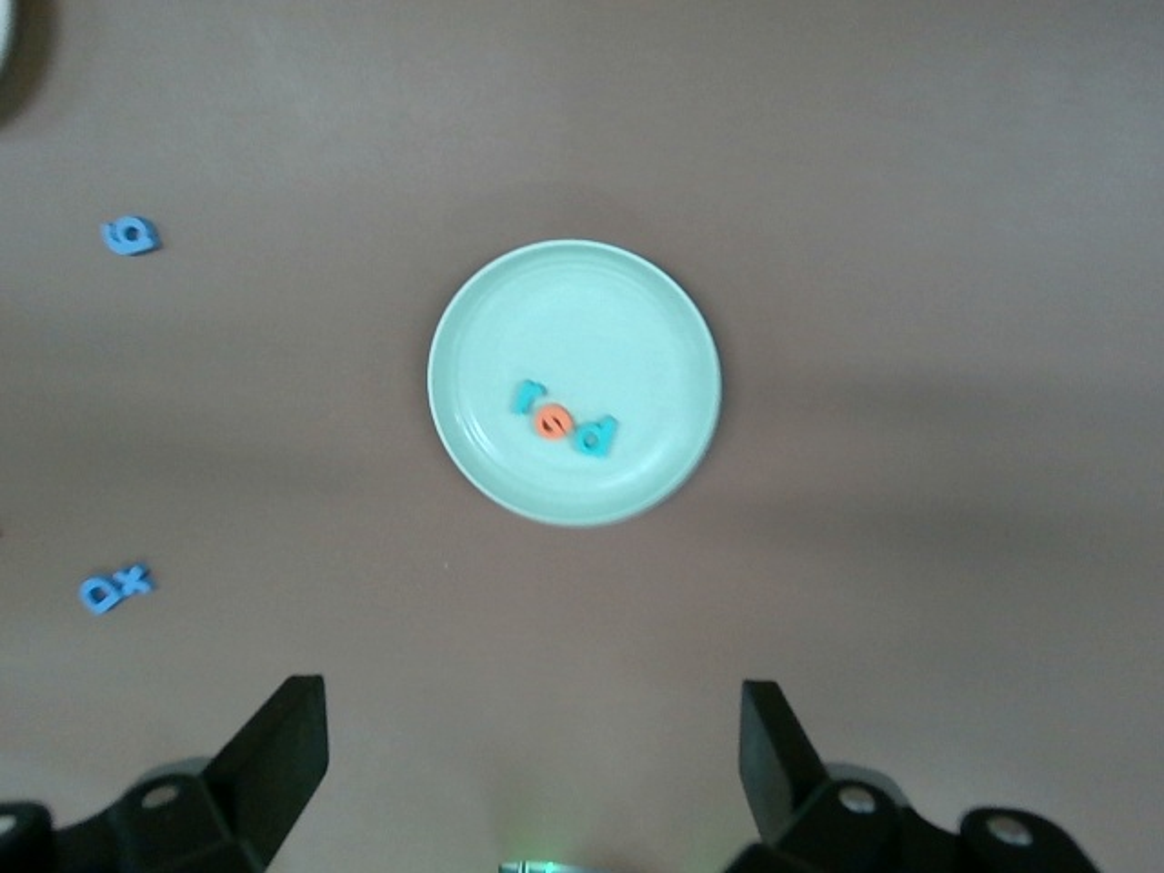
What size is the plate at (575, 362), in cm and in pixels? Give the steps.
Actual size ≈ 19.9 cm
Edge pixels: (428, 382), (719, 382)
Size in the image = 719 - 428 = 291 px
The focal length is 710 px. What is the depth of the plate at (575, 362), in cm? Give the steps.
Distance = focal length · actual size / size in the image = 710 · 19.9 / 291 = 48.6 cm
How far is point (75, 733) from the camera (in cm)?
64.0
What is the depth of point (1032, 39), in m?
0.42
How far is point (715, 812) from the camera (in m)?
0.61
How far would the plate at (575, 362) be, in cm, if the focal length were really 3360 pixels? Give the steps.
Distance = focal length · actual size / size in the image = 3360 · 19.9 / 291 = 229.8 cm
